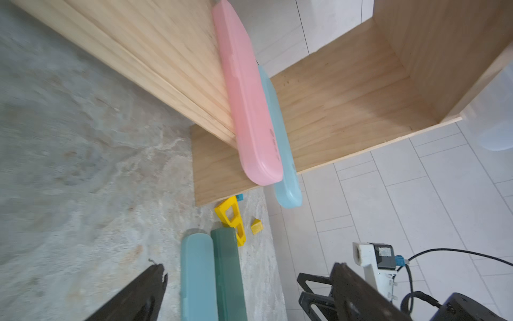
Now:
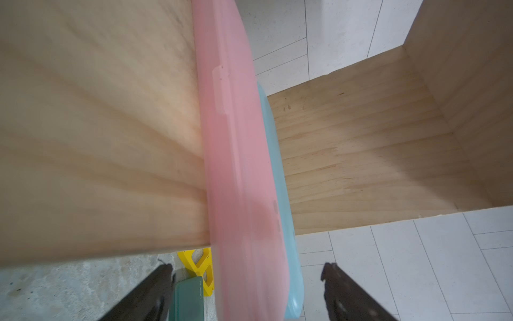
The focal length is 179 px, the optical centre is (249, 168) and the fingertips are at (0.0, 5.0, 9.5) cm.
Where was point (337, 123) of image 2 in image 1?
[324, 87]
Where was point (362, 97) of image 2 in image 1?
[342, 64]
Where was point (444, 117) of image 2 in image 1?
[403, 66]
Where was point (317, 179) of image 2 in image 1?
[311, 130]
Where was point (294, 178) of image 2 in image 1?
[294, 133]
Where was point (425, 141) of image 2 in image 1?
[389, 87]
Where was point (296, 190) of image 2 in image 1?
[296, 141]
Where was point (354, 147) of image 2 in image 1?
[337, 102]
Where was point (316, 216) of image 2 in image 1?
[311, 156]
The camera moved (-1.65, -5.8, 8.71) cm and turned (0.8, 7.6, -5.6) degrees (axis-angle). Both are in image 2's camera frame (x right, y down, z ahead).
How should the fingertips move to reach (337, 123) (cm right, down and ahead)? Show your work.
In image 1: (324, 87)
Lens distortion: small
Without the rotation = (324, 87) rotated by (-0.8, -7.6, 5.6) degrees = (304, 100)
Disparity in x = 304 - 337 = -33 px
Pixels from centre = 304 - 249 = 55 px
Depth = (focal length * move right - pixels from centre * move ahead) / disparity = (179 * (-1.65) - 55 * 8.71) / (-33) = (-295.35 - 479.05) / (-33) = -774.4 / (-33) = 23.5 cm
Right of the camera ~ 11.6 cm
Down from the camera ~ -5.5 cm
From the fingertips = (right, down, depth) - fingertips = (11.6, -5.5, 23.5) - (0.0, 5.0, 9.5) = (11.6, -10.5, 14.0) cm
Between the fingers? no
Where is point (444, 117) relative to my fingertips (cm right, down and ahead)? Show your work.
In image 1: (403, 66)
Lens distortion: small
Without the rotation = (403, 66) rotated by (-0.8, -7.6, 5.6) degrees = (373, 92)
Disparity in x = 373 - 444 = -71 px
Pixels from centre = 373 - 249 = 124 px
Depth = (focal length * move right - pixels from centre * move ahead) / disparity = (179 * (-1.65) - 124 * 8.71) / (-71) = (-295.35 - 1080.04) / (-71) = -1375.39 / (-71) = 19.4 cm
Right of the camera ~ 21.1 cm
Down from the camera ~ -5.2 cm
From the fingertips = (right, down, depth) - fingertips = (21.1, -5.2, 19.4) - (0.0, 5.0, 9.5) = (21.1, -10.2, 9.9) cm
Between the fingers? no
